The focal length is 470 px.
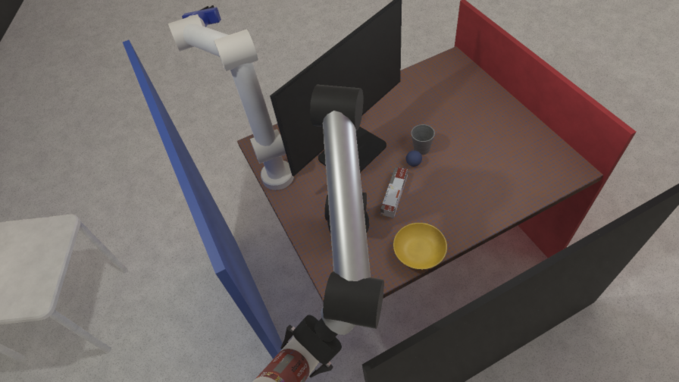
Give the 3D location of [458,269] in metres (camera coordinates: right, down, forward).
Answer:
(0.534, 0.351, 2.124)

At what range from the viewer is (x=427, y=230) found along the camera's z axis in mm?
1504

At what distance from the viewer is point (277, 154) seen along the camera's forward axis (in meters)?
1.554

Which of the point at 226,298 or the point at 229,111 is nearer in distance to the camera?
the point at 226,298

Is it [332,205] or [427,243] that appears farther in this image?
[427,243]

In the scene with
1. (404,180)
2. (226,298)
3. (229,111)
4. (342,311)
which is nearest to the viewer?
(342,311)

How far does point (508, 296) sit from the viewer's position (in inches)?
47.65

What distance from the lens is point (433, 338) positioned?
114.7 centimetres

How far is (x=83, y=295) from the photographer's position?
7.277 feet

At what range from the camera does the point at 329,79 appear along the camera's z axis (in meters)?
1.400

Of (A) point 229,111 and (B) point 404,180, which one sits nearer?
(B) point 404,180

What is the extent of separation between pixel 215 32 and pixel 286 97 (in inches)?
11.65

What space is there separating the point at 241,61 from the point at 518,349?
4.977 ft

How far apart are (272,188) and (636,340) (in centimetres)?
154.6

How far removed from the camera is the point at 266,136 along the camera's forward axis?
4.927ft

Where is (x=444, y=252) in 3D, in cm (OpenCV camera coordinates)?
(31.9, 18.6, 144.4)

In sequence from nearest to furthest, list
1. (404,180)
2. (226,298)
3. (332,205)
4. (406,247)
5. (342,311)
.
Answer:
1. (342,311)
2. (332,205)
3. (406,247)
4. (404,180)
5. (226,298)

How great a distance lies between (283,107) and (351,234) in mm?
465

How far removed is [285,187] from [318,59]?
51.9 cm

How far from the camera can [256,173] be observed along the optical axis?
173.0 cm

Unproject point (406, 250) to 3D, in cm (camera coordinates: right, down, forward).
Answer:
(21.0, 18.6, 148.7)

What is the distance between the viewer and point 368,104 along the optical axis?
1.649m

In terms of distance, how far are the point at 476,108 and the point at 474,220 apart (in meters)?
0.513
